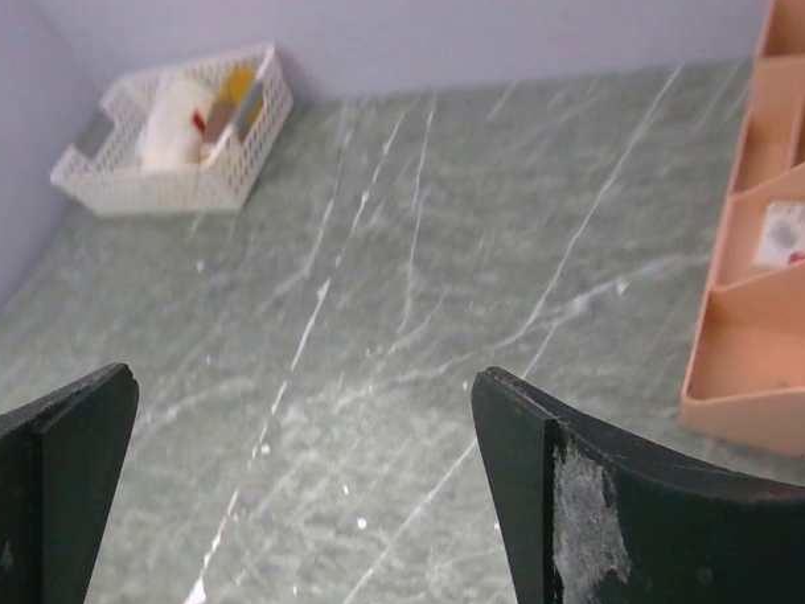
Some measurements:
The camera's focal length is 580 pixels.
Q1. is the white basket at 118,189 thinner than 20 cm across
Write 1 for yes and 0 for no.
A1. 0

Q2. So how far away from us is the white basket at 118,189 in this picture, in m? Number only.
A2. 0.730

